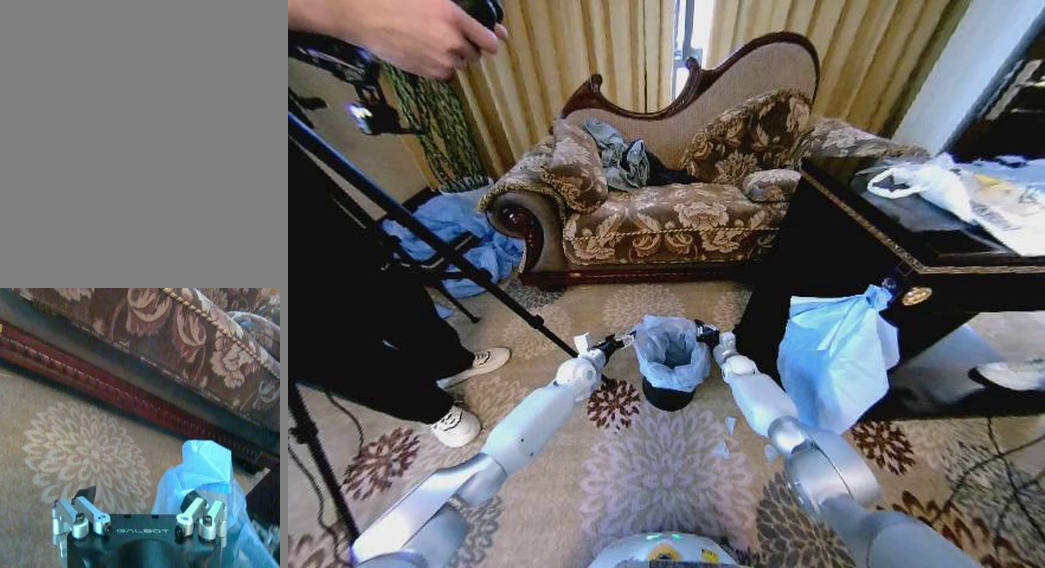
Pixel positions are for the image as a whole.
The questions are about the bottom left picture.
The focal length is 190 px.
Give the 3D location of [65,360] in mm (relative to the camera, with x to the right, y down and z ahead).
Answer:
(-254, -174, 633)

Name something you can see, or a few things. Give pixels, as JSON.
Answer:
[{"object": "bag", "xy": [202, 469]}]

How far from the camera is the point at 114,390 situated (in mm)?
728

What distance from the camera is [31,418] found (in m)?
0.595

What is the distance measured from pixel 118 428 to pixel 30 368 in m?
0.375

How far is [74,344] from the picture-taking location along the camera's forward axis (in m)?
0.622

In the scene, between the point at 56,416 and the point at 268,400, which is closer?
the point at 56,416

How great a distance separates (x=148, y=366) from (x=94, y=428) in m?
0.276

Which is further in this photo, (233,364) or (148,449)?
(148,449)

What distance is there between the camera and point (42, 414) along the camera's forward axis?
24.84 inches

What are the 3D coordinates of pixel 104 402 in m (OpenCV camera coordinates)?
(-0.167, -0.088, 0.873)

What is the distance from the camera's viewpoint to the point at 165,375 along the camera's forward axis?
0.663 meters

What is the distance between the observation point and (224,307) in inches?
51.15

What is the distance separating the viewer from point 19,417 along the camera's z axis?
572mm

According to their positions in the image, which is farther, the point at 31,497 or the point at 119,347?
the point at 119,347

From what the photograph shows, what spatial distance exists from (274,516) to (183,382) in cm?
41.1

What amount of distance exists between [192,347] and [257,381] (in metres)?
0.335

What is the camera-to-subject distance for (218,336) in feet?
2.155
